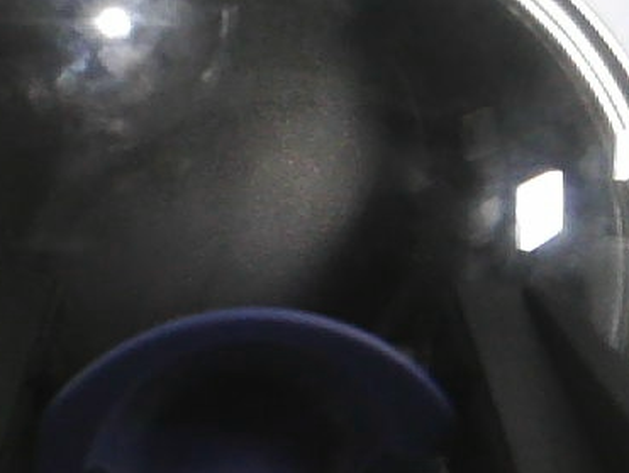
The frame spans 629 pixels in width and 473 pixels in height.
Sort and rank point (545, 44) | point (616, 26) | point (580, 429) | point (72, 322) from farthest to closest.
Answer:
point (616, 26)
point (72, 322)
point (545, 44)
point (580, 429)

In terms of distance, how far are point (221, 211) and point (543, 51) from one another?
0.282 feet

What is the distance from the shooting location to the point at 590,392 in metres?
0.09

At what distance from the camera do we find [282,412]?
108 mm

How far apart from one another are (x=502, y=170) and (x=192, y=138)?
7.4cm

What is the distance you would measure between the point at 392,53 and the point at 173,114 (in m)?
0.06

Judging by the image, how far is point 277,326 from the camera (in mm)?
101

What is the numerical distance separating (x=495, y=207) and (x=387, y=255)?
0.03 metres

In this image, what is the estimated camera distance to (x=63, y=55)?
0.19 metres

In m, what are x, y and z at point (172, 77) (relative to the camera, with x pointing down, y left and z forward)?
(-0.038, 0.034, 0.196)

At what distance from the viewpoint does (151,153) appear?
0.663 feet

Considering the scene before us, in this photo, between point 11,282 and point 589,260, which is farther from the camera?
point 589,260

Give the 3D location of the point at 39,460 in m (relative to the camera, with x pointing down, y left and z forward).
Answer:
(0.026, 0.032, 0.098)

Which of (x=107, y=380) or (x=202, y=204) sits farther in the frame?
(x=202, y=204)

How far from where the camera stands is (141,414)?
0.10 metres

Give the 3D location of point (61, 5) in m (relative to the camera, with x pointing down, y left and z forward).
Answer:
(-0.052, 0.057, 0.180)

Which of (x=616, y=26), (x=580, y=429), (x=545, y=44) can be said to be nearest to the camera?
(x=580, y=429)

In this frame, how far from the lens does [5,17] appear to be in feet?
0.58

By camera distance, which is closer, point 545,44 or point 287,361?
point 287,361

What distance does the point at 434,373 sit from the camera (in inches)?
4.43

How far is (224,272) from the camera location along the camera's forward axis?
21.5 cm

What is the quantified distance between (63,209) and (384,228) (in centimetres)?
8.1

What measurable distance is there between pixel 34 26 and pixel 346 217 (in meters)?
0.09
